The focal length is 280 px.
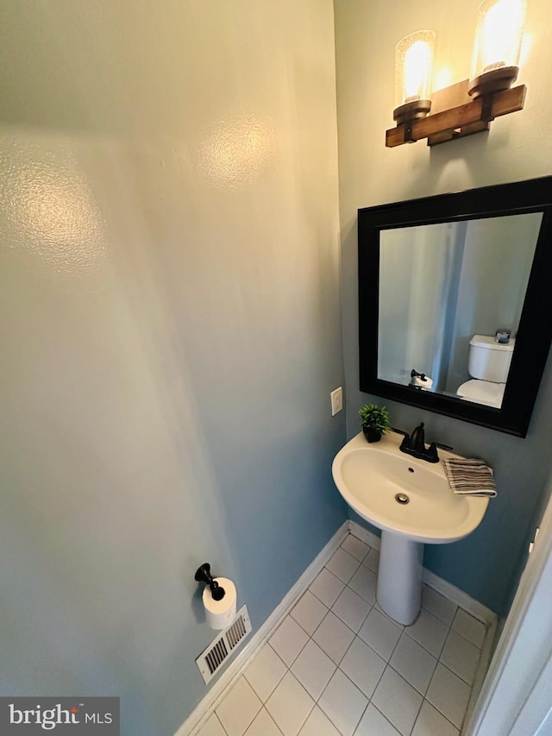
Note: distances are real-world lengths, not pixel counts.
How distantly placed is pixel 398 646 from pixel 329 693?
1.22 feet

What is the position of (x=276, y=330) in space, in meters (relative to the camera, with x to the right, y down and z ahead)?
(0.00, -0.14, 1.05)

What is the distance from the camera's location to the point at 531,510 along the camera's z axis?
105 cm

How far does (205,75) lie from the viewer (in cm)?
71

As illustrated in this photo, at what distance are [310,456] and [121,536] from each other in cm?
85

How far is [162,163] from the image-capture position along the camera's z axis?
2.22 feet

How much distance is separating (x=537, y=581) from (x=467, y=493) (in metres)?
0.57

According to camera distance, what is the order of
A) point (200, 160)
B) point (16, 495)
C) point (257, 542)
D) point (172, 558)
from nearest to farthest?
point (16, 495) < point (200, 160) < point (172, 558) < point (257, 542)

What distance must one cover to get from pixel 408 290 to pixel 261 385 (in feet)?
2.32

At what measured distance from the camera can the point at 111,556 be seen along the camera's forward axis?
0.77m

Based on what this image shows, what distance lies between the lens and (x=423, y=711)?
44.1 inches

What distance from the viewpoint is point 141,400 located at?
0.75m

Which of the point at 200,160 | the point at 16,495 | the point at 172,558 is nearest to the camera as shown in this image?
the point at 16,495

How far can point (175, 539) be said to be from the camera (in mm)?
908

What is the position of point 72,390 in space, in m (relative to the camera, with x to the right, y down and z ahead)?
(-0.46, 0.05, 0.64)

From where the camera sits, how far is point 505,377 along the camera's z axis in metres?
0.96

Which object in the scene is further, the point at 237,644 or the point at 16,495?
the point at 237,644

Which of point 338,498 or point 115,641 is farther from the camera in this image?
point 338,498

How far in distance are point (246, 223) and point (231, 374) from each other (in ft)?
1.58

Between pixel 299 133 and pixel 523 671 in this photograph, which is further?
pixel 299 133

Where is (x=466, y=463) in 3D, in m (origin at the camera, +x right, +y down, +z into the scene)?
(0.77, 0.39, 1.13)

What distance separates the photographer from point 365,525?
68.5 inches

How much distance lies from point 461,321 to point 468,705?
1517 millimetres
